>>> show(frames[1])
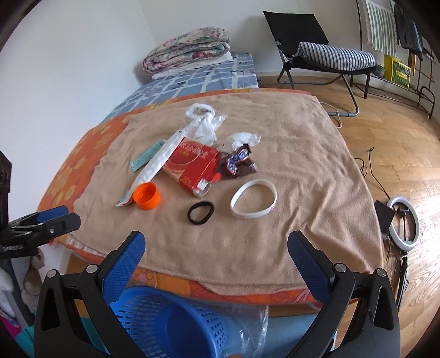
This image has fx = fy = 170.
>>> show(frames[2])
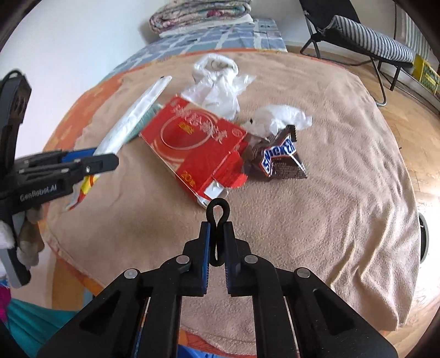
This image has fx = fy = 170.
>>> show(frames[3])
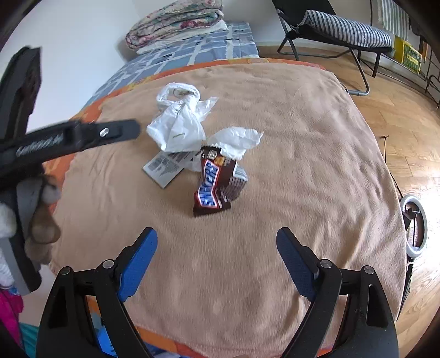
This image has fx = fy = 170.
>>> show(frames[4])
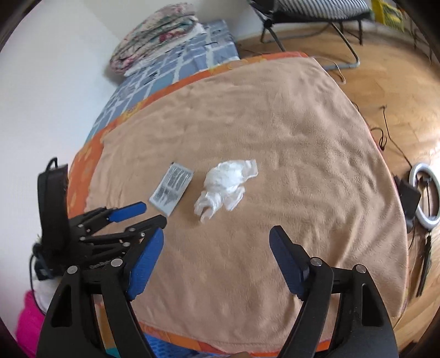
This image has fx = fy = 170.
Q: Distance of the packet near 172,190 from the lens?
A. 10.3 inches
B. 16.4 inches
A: A
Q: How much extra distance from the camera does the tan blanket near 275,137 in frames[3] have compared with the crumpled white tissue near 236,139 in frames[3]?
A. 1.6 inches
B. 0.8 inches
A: A
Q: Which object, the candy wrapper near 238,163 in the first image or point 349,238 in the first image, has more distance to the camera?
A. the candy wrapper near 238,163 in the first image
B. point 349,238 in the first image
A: A
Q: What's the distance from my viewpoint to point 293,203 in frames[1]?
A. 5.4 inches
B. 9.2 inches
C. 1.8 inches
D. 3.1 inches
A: B
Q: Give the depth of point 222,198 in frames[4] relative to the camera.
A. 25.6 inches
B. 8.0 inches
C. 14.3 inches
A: B
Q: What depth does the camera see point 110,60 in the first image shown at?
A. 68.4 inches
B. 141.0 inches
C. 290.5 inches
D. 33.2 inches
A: D
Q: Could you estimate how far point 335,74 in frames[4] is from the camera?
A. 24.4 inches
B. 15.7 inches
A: A
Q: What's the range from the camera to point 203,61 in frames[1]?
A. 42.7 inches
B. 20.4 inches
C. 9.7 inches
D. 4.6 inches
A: A
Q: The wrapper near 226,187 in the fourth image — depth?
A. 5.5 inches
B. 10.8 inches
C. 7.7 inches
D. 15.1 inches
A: C
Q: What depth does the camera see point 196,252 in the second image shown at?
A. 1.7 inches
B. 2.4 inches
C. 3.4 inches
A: C
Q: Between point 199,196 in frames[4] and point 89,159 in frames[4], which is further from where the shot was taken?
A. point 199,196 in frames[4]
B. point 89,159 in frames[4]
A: B
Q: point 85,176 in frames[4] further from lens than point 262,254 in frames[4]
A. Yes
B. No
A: A
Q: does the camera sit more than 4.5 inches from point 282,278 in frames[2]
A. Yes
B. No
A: B
